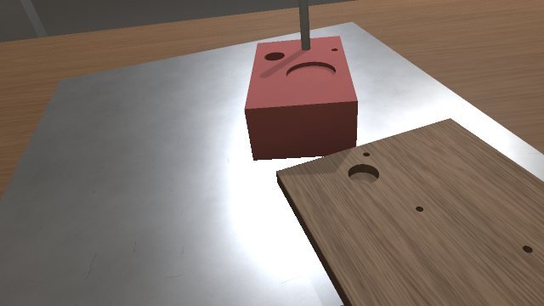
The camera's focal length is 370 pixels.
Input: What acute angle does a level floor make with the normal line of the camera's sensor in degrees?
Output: approx. 37 deg
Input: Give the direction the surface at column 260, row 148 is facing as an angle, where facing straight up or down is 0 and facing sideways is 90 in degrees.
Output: approx. 90 deg
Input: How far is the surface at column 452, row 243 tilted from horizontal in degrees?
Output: approx. 0 deg
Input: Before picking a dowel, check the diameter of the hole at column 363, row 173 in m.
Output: approx. 0.02 meters
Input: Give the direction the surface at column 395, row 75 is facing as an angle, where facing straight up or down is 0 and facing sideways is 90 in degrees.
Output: approx. 0 deg
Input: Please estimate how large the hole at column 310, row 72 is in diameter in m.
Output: approx. 0.04 meters
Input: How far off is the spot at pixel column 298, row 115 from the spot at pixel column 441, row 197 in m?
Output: approx. 0.12 meters
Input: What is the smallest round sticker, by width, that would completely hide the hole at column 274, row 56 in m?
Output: approx. 0.02 meters
